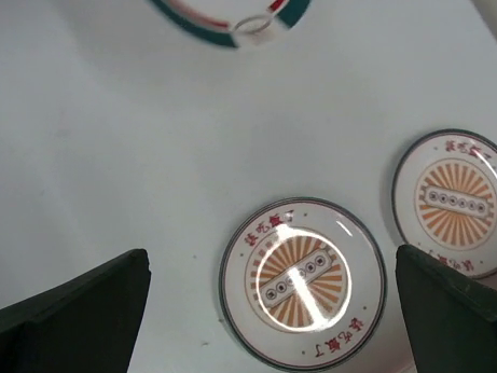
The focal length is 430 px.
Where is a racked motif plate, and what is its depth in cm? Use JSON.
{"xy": [302, 273], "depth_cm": 45.6}
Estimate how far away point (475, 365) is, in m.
0.086
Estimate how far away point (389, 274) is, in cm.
48.0
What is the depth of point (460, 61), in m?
0.550
